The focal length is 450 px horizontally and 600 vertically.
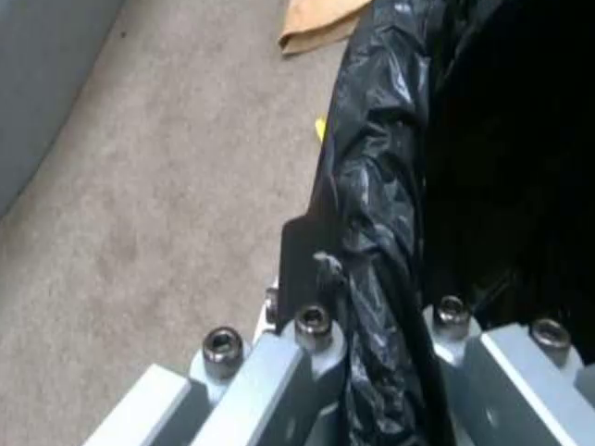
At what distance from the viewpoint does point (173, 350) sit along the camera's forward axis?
49.5 centimetres

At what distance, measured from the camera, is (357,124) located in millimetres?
121

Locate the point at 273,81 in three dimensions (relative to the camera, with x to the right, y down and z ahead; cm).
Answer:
(-3.7, -16.2, 69.1)

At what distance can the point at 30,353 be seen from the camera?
1.691 ft

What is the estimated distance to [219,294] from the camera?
0.522m

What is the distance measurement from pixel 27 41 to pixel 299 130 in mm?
375

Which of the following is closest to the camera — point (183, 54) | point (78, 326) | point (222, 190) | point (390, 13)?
point (390, 13)

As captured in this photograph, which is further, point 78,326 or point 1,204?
point 1,204

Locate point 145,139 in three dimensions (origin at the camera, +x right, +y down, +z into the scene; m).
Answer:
(-0.223, -0.092, 0.662)

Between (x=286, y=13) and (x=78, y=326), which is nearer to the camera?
(x=78, y=326)

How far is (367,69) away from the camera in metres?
0.126

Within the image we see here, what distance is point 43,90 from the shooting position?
64.0cm

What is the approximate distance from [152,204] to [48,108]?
213mm

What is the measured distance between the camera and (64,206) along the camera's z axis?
2.029 ft

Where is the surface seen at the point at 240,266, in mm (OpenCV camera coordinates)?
(-67, 39, 536)

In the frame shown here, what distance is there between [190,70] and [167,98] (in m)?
0.056

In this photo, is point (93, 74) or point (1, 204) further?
point (93, 74)

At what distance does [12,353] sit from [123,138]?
26.6cm

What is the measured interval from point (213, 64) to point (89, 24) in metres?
0.210

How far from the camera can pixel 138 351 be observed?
1.639ft

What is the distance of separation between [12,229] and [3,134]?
0.318 feet

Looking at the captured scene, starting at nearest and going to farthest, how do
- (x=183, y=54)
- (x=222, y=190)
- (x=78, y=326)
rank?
(x=78, y=326), (x=222, y=190), (x=183, y=54)

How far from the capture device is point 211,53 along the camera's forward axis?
74.5cm
